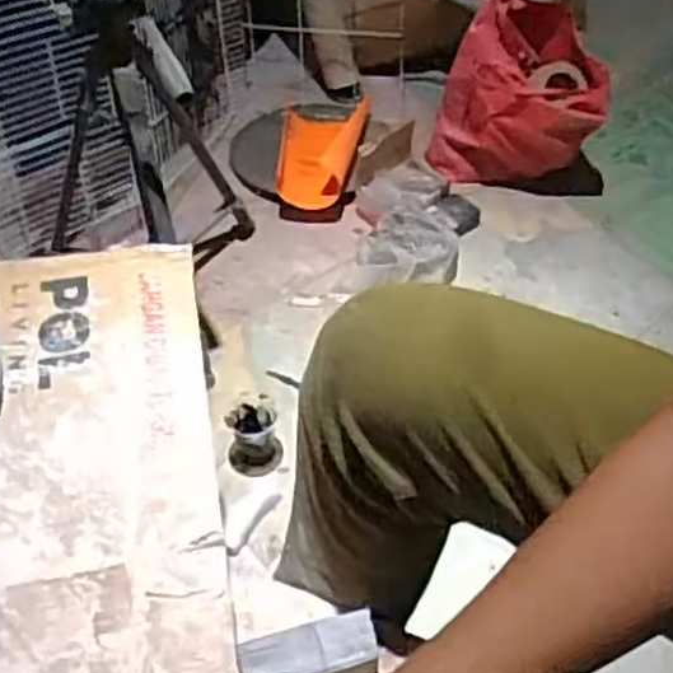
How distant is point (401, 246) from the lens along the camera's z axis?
4.352 ft

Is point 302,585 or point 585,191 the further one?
point 585,191

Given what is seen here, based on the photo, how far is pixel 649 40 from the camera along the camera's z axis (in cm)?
177.7

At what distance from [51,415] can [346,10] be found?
3.598ft

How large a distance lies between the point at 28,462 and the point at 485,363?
15.23 inches

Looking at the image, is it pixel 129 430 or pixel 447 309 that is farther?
pixel 129 430

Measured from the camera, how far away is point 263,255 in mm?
1429

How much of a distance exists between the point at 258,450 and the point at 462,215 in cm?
53.7

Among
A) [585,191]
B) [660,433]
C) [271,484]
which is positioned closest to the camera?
[660,433]

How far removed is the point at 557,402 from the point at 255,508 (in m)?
0.720

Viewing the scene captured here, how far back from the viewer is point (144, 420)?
729 millimetres

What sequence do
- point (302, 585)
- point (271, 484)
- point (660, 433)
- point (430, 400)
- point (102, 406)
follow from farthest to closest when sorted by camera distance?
point (271, 484) → point (102, 406) → point (302, 585) → point (430, 400) → point (660, 433)

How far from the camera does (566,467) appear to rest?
494 mm

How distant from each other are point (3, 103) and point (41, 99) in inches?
1.85

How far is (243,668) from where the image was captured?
59.2 centimetres

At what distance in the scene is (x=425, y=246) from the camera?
1.363 meters

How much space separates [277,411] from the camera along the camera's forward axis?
3.896 feet

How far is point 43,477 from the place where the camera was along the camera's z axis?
702 millimetres

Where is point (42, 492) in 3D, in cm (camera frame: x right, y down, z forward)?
(-21.6, 11.6, 69.5)

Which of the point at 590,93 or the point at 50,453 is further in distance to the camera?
the point at 590,93

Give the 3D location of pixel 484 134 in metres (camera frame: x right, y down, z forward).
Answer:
(0.245, -0.335, 1.470)

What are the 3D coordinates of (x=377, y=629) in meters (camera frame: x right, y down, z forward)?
(0.029, 0.204, 0.632)

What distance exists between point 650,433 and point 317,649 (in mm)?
285
